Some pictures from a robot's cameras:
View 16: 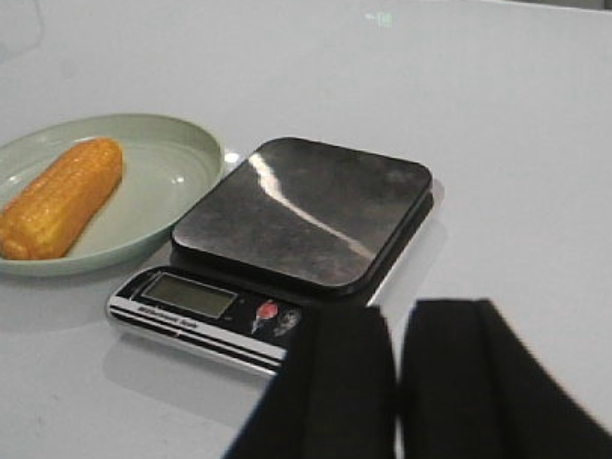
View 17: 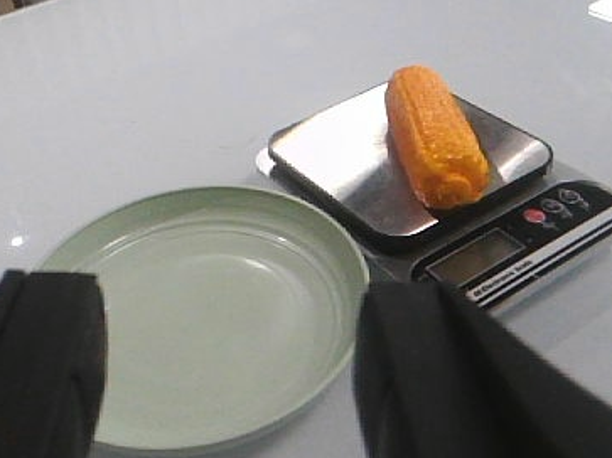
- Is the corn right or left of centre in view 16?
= left
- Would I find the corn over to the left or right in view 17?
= right
